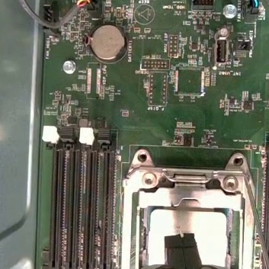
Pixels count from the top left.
So how far away from us is the point at (127, 82) in this picture?
180 mm
Estimate the distance that separates the metal-framed socket at pixel (131, 190) and the cpu at pixel (180, 223).
34 mm
Tell me the distance from the viewpoint to the metal-framed socket at pixel (131, 190).
178 mm
Is the cpu at pixel (180, 223) at less than 300 mm from the camera?
yes
depth from camera for the point at (209, 171)
170 mm
Checking: how far is the point at (62, 207) from my camera right now?
185 mm
What depth does the camera see the point at (134, 107) at?
180 mm
